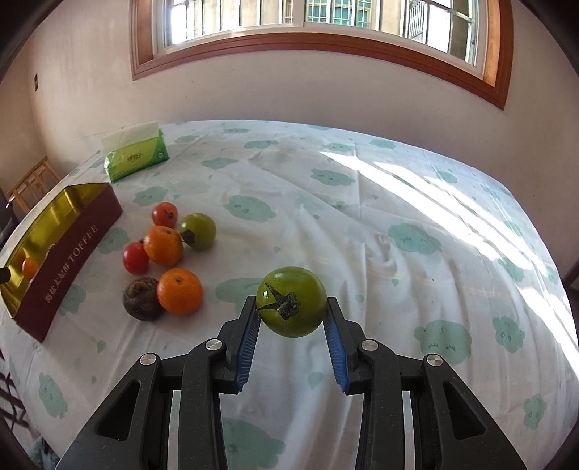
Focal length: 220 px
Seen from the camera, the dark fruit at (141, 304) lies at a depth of 0.145 m.
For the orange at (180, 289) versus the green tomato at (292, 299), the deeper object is the orange.
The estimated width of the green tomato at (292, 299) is 0.035 m.
